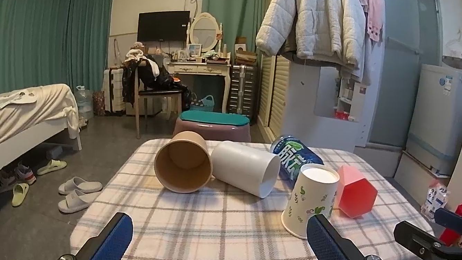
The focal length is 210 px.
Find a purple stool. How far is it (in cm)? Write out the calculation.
Location: (212, 126)
Opposite edges: (176, 122), (249, 129)
Apparent size = sqrt((249 - 176)**2 + (129 - 122)**2) = 73 px
Physical size ~ 31.9 cm
Depth = focal length * physical size / apparent size = 210 * 31.9 / 73 = 91.8 cm
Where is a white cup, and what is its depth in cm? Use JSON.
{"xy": [314, 191], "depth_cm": 23.1}
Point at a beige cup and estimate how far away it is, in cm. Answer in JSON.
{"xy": [183, 162], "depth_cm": 38.3}
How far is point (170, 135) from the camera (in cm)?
205.6
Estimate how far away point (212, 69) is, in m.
2.33
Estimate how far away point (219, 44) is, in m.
2.49
